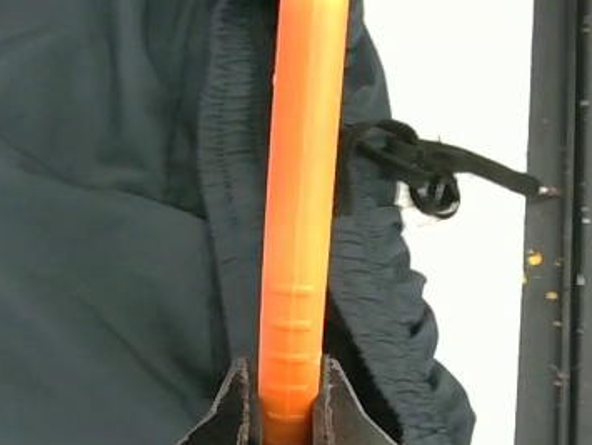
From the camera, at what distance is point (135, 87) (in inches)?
12.93

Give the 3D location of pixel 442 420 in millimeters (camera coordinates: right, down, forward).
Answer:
(58, 78, 249)

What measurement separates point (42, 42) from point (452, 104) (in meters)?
0.209

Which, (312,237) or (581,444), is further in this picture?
(581,444)

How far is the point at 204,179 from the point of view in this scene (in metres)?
0.309

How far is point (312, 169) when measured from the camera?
0.104 m

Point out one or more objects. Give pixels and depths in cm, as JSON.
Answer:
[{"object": "drawstring", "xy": [426, 169], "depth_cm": 30.9}]

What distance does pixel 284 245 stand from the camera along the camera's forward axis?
0.350ft

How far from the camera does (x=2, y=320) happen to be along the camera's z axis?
286mm

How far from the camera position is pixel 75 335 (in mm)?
279

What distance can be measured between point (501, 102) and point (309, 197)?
0.264 metres

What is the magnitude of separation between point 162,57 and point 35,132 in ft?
0.237

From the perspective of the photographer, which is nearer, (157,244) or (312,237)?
(312,237)

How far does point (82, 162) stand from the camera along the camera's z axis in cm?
32.0

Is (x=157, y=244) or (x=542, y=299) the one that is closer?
(x=157, y=244)

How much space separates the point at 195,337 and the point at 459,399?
0.120m

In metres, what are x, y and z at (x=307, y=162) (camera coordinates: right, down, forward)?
(0.002, -0.009, 0.104)

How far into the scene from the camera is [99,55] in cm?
33.7
